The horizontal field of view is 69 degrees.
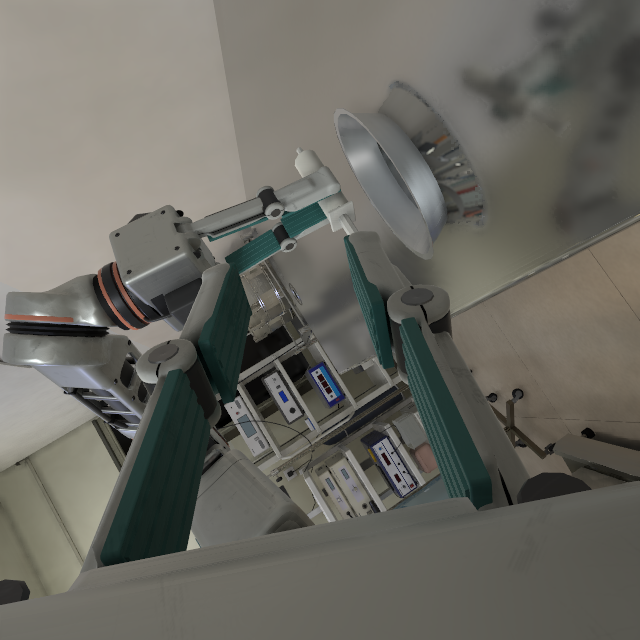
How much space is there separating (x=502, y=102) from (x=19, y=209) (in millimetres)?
1076

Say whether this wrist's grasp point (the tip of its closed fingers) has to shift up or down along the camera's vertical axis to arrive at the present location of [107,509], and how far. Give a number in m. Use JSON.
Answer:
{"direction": "down", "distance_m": 0.044}

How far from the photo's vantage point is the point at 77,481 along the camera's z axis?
3455 mm

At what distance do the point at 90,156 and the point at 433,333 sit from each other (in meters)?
1.100

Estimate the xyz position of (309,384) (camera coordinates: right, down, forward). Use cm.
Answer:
(-7.8, 48.0, 345.0)

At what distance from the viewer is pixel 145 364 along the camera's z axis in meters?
0.128

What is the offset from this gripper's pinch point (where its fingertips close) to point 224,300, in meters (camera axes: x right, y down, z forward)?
(-0.024, 0.002, -0.014)

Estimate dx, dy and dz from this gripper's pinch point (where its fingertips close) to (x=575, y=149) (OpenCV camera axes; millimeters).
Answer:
(172, -100, 124)

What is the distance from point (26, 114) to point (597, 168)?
36.40 inches

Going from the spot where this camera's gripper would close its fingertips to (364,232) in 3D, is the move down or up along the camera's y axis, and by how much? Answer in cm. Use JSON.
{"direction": "up", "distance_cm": 2.4}

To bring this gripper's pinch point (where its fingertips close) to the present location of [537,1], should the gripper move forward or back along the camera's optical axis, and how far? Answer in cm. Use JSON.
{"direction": "forward", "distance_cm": 9.4}

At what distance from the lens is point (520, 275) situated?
1.371 feet

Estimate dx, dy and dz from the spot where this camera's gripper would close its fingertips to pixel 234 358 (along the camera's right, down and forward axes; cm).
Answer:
(-2.0, 2.1, -1.9)

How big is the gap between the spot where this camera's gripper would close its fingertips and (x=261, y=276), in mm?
1714

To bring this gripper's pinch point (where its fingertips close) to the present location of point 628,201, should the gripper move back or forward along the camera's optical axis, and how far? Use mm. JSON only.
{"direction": "forward", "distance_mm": 110}

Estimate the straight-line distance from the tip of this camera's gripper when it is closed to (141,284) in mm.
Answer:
241

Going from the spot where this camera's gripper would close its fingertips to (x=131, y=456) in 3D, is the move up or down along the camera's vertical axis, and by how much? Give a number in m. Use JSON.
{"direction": "down", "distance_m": 0.038}

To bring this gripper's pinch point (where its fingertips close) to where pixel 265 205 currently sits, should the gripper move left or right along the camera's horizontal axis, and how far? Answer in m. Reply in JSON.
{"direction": "left", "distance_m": 0.038}

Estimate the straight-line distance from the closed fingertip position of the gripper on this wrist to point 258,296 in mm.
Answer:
1704

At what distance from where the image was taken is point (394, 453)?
296.9cm
